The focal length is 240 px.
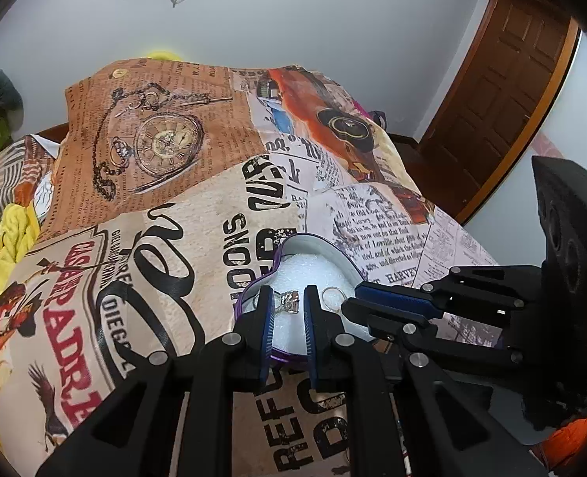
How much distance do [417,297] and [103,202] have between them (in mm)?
414

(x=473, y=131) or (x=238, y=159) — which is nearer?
(x=238, y=159)

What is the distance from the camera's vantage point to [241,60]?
3.264 ft

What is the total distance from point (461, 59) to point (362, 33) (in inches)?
39.05

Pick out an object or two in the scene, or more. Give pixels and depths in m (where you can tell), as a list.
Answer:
- pink stone (288, 302): 0.156 m
- wooden door (499, 89)

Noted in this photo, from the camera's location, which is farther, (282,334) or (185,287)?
(185,287)

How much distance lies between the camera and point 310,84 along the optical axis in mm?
564

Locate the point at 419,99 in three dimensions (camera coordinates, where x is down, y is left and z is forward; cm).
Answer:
(-116.1, -107.0, 157.8)

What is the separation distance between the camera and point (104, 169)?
0.293m

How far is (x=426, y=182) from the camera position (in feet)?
5.392

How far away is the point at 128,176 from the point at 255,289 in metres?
0.317

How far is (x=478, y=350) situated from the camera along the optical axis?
0.253ft

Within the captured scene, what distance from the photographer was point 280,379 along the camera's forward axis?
140 mm

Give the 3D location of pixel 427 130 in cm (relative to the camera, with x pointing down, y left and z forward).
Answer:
(-95.8, -120.8, 177.0)

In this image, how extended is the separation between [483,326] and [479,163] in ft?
6.024

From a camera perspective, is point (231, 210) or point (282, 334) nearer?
point (282, 334)

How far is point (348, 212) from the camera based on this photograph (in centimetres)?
25.5

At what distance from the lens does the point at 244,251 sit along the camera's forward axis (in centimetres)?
19.2
